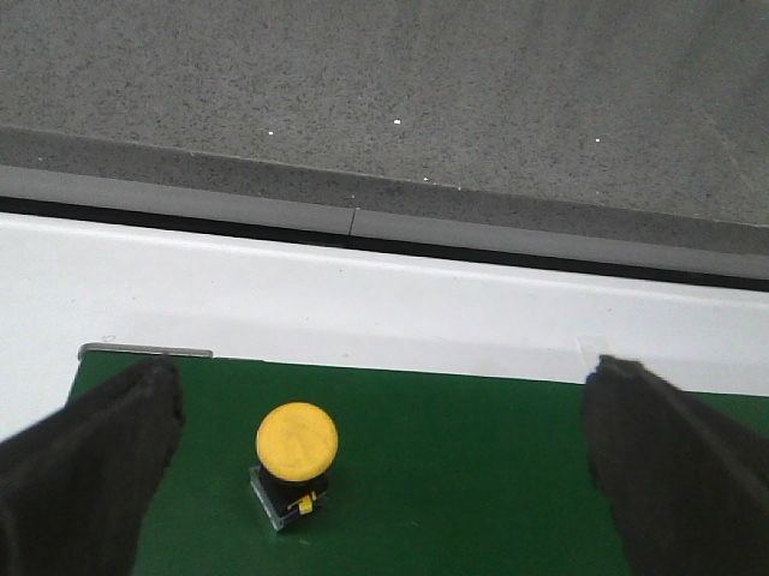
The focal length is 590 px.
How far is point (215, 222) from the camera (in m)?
0.535
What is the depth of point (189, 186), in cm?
48.1
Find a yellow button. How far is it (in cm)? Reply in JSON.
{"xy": [297, 441], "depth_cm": 26.9}
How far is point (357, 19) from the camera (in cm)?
63.7
